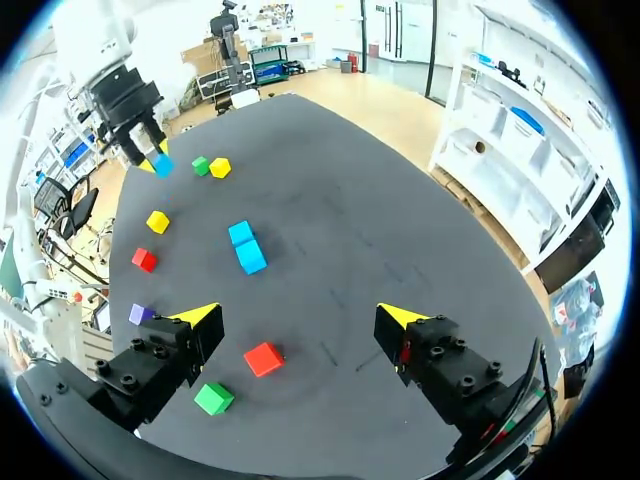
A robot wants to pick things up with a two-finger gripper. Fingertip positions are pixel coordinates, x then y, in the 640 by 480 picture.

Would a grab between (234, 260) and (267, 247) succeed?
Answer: Yes

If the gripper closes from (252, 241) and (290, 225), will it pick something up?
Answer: No

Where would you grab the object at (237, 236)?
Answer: [[232, 257], [265, 242]]

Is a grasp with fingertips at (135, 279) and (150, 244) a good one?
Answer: Yes

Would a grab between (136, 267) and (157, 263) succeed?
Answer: Yes

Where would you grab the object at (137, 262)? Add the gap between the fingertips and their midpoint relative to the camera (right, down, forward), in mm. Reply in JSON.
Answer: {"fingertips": [[138, 281], [156, 245]], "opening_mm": 76, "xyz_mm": [-282, 53, 294]}

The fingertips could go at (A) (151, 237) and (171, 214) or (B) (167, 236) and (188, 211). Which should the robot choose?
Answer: A

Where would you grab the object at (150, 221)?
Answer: [[146, 238], [174, 210]]

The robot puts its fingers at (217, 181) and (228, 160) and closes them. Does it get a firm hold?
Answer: Yes

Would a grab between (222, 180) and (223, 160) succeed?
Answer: Yes

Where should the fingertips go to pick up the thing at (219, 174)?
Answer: [[208, 171], [235, 168]]

